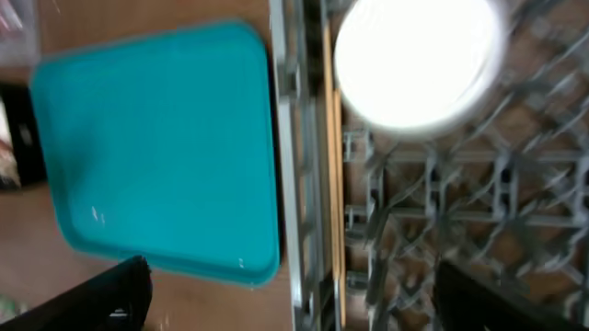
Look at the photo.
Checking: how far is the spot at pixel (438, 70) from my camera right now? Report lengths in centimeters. About 17.8 centimeters
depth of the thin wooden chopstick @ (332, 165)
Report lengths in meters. About 0.280 meters
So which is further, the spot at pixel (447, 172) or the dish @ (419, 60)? The spot at pixel (447, 172)
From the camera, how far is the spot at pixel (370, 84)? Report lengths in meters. About 0.194 meters
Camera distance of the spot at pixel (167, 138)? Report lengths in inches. About 15.4 inches
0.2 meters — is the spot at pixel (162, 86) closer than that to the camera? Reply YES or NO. NO
